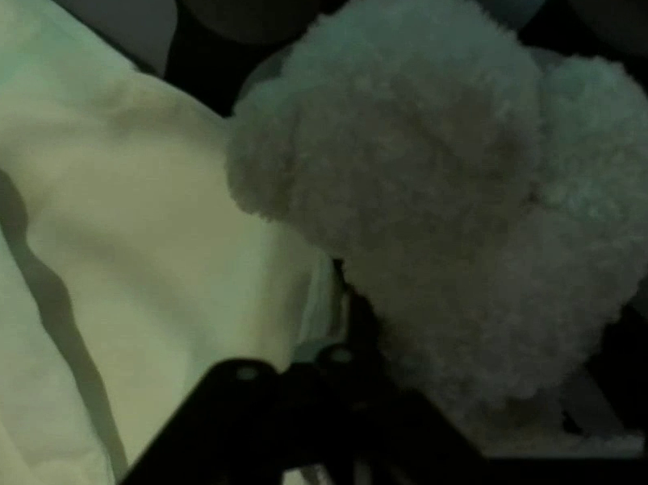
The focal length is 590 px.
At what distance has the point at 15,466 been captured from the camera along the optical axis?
0.213 metres

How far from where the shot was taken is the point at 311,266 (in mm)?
183

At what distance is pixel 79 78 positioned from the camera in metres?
0.193

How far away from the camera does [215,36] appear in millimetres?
186

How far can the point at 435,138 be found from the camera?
127 mm

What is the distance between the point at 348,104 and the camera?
0.419 feet

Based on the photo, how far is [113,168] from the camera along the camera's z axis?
197 millimetres

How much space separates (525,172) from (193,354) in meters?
0.125

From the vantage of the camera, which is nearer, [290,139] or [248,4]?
[290,139]

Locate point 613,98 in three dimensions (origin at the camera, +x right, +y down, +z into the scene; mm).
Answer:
(65, -33, 130)

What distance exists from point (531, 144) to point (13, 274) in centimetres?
16.5

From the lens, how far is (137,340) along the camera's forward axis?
0.206 metres

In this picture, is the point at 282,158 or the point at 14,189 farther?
the point at 14,189

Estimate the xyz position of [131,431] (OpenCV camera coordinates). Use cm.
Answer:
(-6.7, 6.6, 21.1)

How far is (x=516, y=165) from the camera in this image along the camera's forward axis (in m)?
0.129

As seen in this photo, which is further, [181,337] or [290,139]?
[181,337]

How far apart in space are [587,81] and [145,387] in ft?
0.547

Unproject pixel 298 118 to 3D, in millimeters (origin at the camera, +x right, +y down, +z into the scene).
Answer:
(-5, -27, 132)

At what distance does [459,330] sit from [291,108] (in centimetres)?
6.4

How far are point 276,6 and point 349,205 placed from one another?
0.082m

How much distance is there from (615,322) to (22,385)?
0.184 metres
